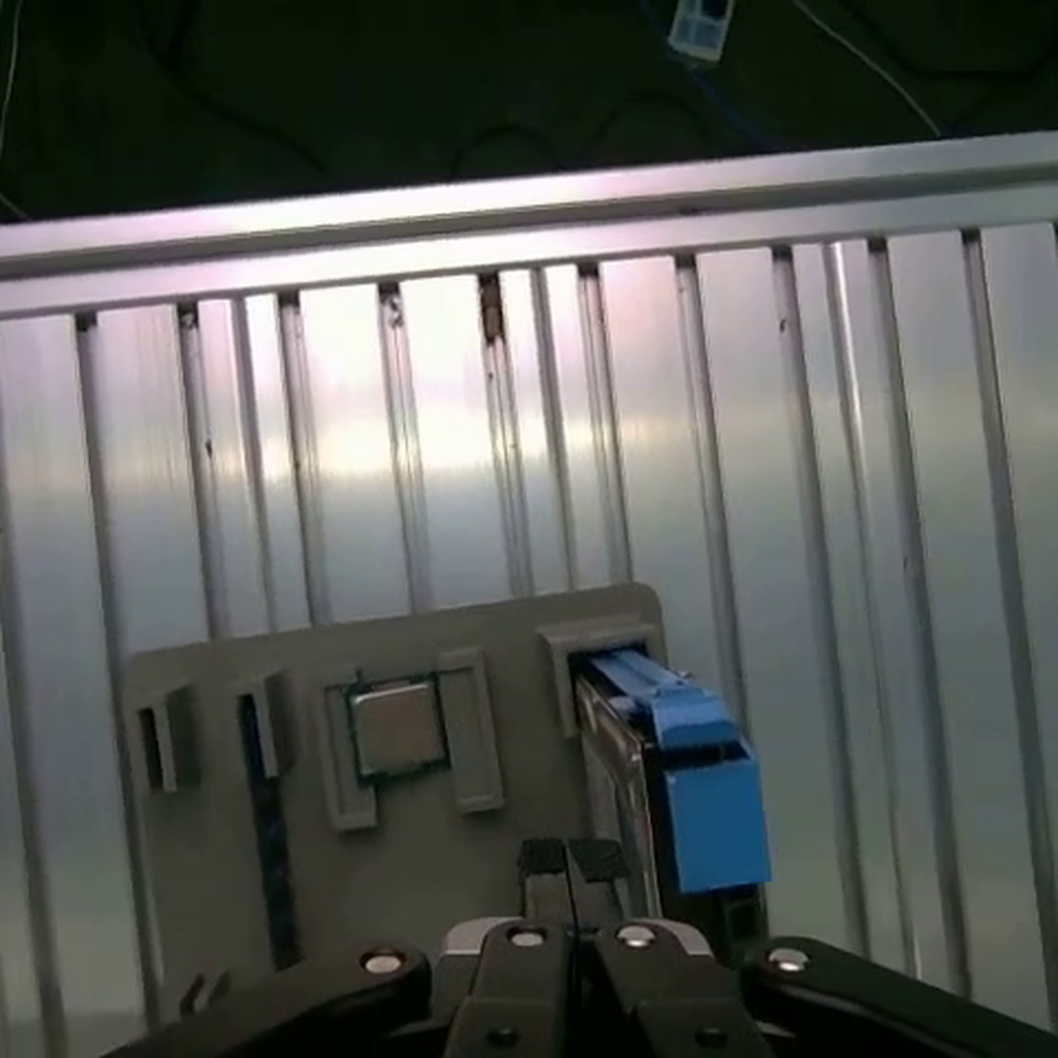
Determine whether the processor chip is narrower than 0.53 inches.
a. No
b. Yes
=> a
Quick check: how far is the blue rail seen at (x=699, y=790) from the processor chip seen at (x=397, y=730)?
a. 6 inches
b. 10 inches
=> a
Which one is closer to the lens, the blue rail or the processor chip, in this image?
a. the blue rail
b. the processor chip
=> a
